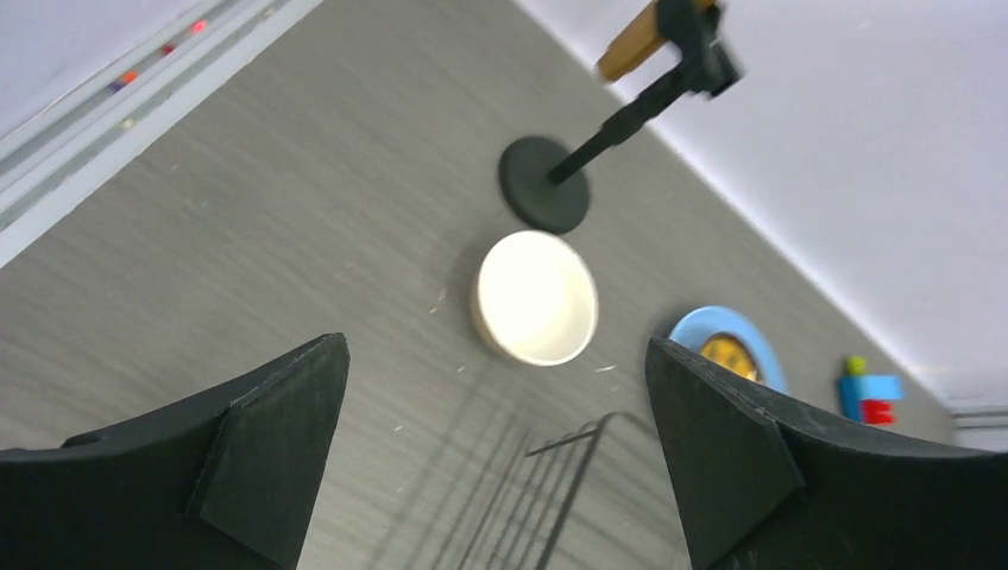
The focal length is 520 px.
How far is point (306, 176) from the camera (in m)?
0.42
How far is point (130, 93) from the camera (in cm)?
37.5
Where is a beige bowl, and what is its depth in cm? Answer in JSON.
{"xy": [534, 287], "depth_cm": 47.0}
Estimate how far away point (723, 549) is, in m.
0.10
